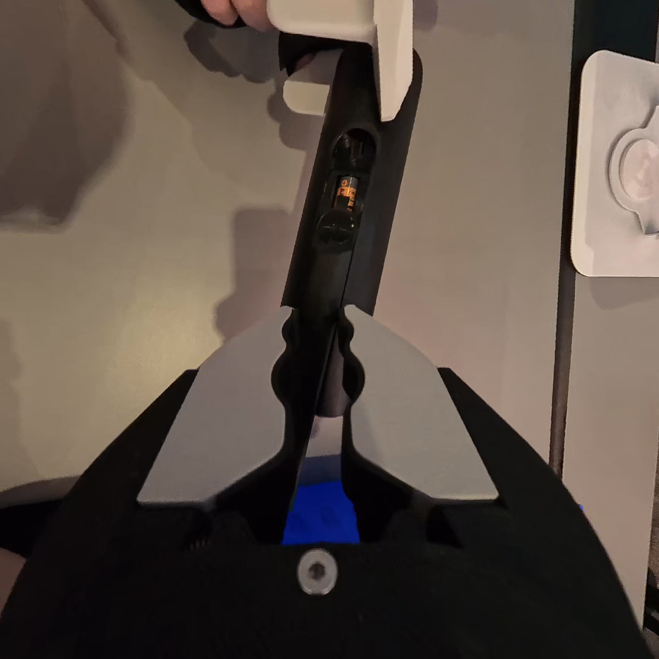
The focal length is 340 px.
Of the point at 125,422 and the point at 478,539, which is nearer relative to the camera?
the point at 478,539

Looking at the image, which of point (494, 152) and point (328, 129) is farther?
point (494, 152)

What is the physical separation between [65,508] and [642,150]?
1.775ft

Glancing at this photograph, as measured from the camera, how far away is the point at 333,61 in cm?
19.1

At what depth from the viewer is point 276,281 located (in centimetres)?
28.4

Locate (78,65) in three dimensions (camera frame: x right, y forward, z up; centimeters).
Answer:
(-17.0, 23.1, 17.9)

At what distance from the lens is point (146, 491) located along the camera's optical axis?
0.06 meters

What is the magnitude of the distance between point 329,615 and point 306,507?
0.786 ft

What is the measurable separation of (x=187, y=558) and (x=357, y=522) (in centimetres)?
21.9

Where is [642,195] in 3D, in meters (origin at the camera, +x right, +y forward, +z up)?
(0.339, 0.382, 0.145)

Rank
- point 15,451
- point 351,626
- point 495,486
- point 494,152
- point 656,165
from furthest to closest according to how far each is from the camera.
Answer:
point 656,165 > point 494,152 > point 15,451 > point 495,486 > point 351,626

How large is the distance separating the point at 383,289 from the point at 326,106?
16.1cm

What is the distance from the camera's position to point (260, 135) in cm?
27.0

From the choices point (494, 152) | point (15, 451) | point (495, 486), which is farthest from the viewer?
point (494, 152)

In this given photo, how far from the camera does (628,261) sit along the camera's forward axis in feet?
1.30

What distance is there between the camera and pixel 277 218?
28.0 centimetres

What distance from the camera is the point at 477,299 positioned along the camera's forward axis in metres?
0.34

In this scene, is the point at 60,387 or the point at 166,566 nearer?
the point at 166,566

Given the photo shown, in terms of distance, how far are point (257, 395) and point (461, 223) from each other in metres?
0.31

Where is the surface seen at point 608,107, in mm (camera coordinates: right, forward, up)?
(290, 366, 231)

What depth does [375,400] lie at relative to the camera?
3.38 inches

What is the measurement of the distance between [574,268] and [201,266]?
0.38 meters

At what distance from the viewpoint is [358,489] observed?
0.242 feet
